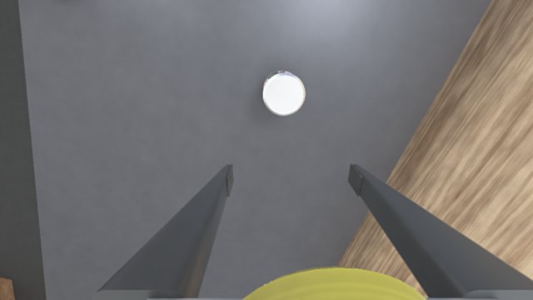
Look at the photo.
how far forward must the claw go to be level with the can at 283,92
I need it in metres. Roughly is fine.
0.26 metres
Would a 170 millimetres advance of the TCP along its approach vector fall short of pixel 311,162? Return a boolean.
true
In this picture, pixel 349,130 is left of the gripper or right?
right
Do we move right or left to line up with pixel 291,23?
right
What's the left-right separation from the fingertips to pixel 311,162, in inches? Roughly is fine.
4 inches right
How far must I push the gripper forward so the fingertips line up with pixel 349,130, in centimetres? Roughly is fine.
37 centimetres
